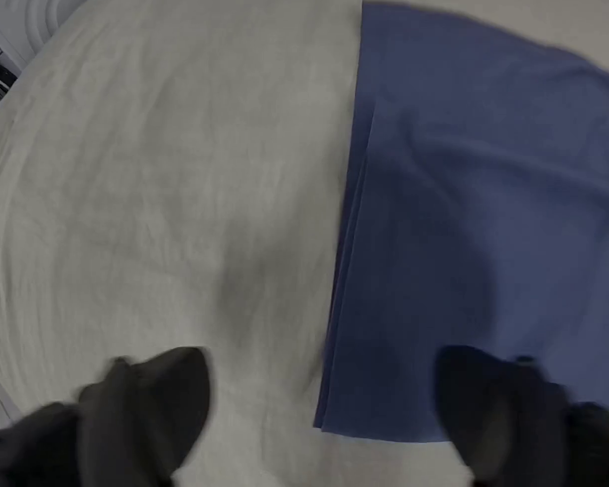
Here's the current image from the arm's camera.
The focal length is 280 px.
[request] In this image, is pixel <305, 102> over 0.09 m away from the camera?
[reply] Yes.
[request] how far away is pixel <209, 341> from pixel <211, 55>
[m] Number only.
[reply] 0.231
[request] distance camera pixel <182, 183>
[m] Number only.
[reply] 0.172
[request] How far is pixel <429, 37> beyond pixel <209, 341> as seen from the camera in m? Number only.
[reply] 0.034
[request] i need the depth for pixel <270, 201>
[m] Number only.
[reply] 0.160
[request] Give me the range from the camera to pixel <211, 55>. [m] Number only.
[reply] 0.207
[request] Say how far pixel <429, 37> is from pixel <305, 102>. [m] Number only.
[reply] 0.128
